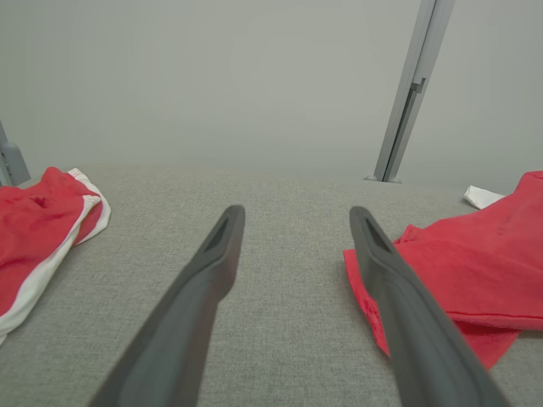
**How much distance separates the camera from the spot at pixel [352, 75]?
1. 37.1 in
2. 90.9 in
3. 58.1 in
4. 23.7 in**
4. 23.7 in

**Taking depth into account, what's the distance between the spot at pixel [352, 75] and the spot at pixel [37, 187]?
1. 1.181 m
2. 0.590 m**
2. 0.590 m

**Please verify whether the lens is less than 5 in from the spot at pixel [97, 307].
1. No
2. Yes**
1. No

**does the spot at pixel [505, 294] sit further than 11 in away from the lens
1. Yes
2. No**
2. No

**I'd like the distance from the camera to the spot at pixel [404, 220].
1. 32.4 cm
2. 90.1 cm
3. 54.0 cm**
1. 32.4 cm

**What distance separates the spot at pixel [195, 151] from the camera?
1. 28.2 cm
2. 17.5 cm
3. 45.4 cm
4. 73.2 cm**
4. 73.2 cm

